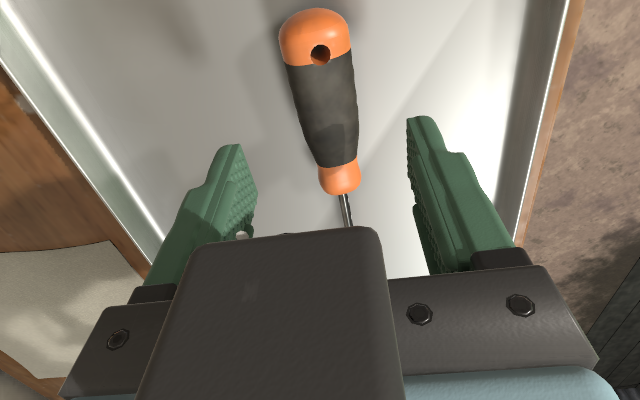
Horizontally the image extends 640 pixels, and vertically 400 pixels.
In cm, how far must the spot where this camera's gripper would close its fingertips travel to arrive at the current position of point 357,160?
7.7

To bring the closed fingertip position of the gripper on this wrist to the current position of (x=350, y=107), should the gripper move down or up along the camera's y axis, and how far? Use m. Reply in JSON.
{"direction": "up", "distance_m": 0.028}

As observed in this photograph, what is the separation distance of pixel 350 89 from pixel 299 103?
0.084 ft

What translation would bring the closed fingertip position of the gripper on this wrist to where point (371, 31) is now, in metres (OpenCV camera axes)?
(0.023, -0.066, 0.024)

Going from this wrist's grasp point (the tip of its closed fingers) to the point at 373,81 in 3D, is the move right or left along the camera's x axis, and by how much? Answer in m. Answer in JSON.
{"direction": "right", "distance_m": 0.027}

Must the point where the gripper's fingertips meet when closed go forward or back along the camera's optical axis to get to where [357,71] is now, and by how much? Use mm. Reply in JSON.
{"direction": "forward", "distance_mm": 37}

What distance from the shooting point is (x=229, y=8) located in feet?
0.574

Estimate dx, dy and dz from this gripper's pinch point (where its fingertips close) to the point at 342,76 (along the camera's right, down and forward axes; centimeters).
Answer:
(0.8, -3.9, 0.9)

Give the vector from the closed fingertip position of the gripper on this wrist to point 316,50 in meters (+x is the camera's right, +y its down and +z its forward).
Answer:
(-0.004, -0.054, 0.016)

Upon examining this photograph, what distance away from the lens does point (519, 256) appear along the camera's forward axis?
82 millimetres

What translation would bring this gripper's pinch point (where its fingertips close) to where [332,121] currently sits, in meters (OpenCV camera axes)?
(0.003, -0.021, 0.022)

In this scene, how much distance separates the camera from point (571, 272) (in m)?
1.650

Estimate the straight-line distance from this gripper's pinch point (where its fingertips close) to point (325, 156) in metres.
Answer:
0.039

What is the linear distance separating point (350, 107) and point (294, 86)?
30 millimetres

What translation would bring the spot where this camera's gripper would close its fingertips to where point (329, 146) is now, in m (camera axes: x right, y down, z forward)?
(0.002, -0.010, 0.033)

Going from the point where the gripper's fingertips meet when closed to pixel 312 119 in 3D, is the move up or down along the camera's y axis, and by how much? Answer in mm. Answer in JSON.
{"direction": "up", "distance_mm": 22}

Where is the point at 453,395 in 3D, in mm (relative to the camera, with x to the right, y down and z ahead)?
(20, 30, 55)

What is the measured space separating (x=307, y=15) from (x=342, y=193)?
99mm

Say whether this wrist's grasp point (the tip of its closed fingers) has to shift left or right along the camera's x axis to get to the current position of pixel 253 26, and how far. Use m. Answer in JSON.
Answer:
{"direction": "left", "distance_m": 0.036}

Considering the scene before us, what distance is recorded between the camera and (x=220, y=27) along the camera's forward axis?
7.10 inches
